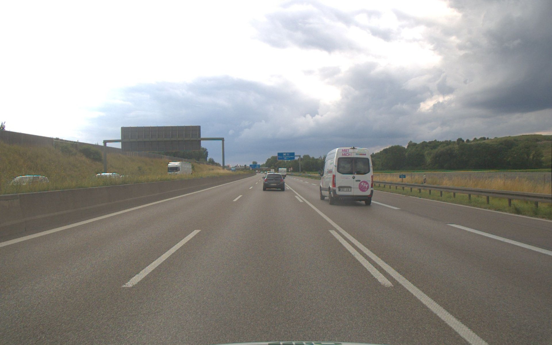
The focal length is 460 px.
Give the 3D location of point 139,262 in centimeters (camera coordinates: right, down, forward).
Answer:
(-237, 149, 782)

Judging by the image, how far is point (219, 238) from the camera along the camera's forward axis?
35.0 ft

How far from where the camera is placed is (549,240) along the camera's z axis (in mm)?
10615

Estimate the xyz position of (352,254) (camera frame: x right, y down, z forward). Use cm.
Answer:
(134, 151, 866)

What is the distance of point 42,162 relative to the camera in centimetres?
6821

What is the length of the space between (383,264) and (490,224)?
25.0ft

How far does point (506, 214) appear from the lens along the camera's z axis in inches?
673

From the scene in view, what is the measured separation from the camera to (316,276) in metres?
6.87

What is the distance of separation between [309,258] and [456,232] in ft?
18.1

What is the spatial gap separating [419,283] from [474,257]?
262 cm

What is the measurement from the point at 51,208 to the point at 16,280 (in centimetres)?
720

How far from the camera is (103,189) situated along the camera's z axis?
17.5 metres

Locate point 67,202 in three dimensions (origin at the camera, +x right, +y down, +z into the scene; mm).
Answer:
(-6562, 955, 14279)

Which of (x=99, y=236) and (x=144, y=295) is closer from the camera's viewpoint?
(x=144, y=295)

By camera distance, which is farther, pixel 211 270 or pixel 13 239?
pixel 13 239

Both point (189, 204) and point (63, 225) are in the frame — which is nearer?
point (63, 225)

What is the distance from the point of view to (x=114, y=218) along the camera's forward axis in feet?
49.7

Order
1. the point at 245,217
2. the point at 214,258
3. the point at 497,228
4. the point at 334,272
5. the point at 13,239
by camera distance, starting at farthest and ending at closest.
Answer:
the point at 245,217
the point at 497,228
the point at 13,239
the point at 214,258
the point at 334,272

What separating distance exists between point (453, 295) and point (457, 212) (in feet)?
41.9

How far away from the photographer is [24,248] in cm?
935

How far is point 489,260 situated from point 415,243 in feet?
6.71

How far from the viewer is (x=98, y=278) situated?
6639mm

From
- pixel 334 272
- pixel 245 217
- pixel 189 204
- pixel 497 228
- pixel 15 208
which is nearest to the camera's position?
pixel 334 272
